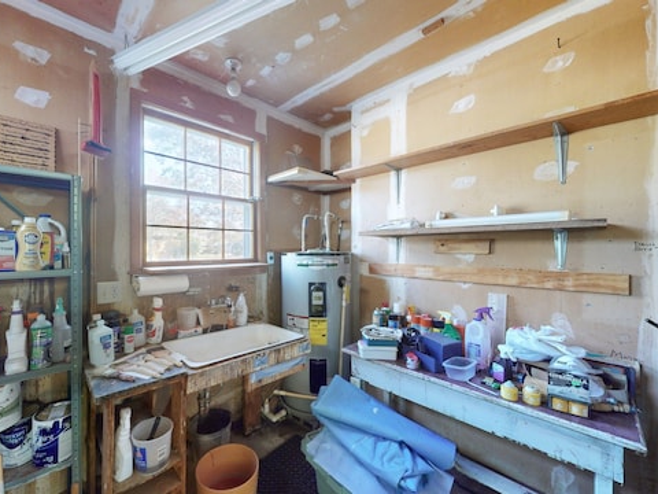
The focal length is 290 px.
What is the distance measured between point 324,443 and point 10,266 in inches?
64.0

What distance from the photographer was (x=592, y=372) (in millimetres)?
1381

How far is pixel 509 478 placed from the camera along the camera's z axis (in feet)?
5.76

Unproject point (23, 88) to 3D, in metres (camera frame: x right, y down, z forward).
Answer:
(-1.45, -0.75, 1.15)

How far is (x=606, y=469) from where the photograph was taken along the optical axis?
1.17 metres

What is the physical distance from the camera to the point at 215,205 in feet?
6.74

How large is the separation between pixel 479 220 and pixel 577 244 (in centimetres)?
45

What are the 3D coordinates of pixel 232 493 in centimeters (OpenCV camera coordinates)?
(-45, 111, 124)

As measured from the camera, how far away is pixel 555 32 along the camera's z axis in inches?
66.6

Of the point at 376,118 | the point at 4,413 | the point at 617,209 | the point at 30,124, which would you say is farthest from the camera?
the point at 376,118

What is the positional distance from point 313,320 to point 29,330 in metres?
1.61

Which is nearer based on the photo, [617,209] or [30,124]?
[30,124]

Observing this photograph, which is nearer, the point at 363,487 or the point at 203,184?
the point at 363,487

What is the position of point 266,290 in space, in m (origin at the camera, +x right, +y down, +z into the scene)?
(-0.54, 0.35, 2.29)

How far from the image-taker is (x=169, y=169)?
177cm

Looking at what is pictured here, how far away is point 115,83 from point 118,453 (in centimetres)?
186

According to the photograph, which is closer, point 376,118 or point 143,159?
point 143,159

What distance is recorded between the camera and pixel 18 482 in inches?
35.8

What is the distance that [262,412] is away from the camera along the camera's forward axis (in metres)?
2.16

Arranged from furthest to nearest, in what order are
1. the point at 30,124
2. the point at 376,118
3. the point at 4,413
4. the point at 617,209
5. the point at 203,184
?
the point at 376,118 → the point at 203,184 → the point at 617,209 → the point at 30,124 → the point at 4,413

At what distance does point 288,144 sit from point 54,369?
85.8 inches

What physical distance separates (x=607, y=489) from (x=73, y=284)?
7.13 feet

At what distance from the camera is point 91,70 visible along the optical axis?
1.24 meters
